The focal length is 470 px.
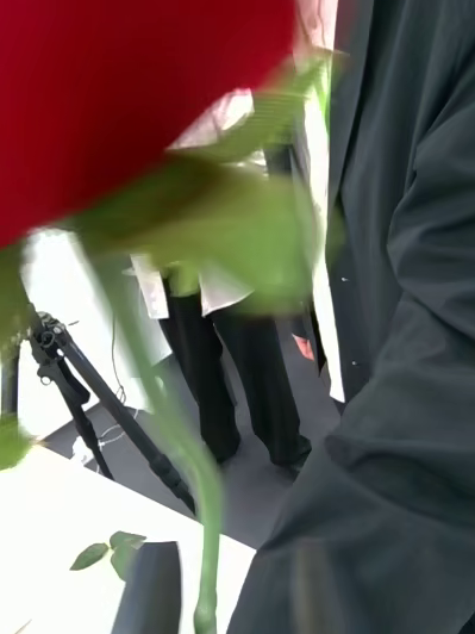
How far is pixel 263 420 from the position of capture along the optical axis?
5.641 feet

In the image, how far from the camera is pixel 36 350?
1066 mm

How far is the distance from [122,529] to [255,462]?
4.196ft

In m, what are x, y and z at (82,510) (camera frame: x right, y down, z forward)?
(-0.255, 0.319, 0.760)

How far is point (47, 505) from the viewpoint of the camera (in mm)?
797

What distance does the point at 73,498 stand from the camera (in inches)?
31.33

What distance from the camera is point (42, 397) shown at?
2.373 meters

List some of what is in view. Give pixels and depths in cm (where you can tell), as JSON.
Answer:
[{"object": "red rose", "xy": [82, 72]}, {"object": "tripod", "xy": [82, 398], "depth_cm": 111.7}]

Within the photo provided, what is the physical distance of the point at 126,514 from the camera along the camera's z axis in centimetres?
72.8

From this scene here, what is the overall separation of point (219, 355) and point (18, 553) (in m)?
1.112

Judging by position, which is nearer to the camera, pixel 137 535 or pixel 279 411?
pixel 137 535

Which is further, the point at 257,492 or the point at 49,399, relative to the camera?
the point at 49,399

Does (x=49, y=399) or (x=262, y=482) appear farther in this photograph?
(x=49, y=399)

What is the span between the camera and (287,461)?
5.790 feet

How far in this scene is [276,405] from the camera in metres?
1.687

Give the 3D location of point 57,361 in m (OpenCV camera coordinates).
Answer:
(-0.417, 0.104, 1.077)

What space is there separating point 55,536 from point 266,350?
3.296ft

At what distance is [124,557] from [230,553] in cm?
15.0
